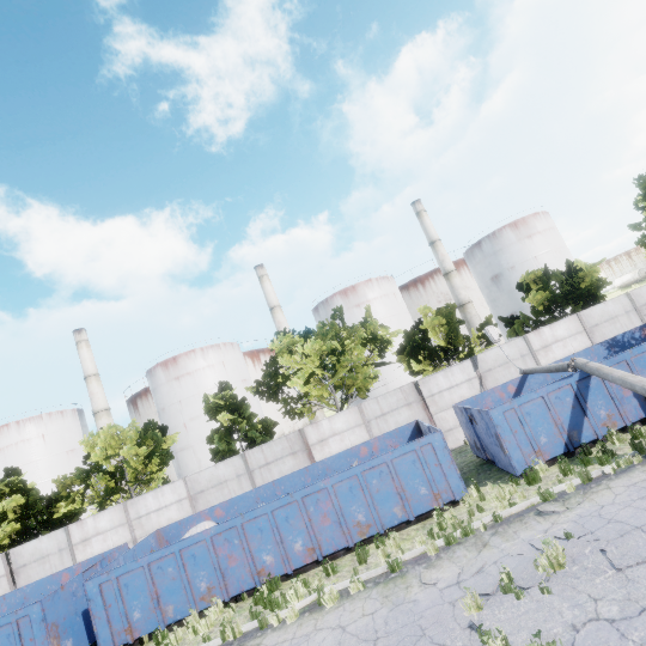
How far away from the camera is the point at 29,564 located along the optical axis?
62.6 ft

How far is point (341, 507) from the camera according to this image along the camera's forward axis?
11.8 m

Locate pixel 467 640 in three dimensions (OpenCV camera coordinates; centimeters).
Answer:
(240, 527, 623)

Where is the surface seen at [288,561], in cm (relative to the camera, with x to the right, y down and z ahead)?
(-98, 718, 1163)

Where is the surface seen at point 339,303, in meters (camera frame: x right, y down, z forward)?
(2.32, -2.54, 50.91)

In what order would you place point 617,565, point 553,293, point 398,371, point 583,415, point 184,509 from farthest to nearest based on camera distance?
point 398,371 > point 553,293 > point 184,509 > point 583,415 > point 617,565

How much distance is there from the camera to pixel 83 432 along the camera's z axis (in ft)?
189

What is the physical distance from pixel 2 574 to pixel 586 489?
24722mm

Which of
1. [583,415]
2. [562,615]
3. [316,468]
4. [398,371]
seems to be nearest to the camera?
[562,615]

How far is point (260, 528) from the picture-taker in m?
11.9

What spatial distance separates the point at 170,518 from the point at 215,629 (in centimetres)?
946

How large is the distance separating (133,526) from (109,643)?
7.87 meters

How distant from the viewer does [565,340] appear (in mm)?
18794

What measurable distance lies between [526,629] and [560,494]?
15.7 ft

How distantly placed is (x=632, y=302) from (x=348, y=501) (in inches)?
708

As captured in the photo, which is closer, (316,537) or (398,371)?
(316,537)

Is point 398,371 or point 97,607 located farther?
point 398,371

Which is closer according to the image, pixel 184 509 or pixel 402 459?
pixel 402 459

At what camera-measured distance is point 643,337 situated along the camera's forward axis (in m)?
15.8

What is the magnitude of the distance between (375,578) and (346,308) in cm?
4184

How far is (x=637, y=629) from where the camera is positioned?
504 centimetres

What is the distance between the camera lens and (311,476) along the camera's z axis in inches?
633

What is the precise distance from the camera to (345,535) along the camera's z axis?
1160cm
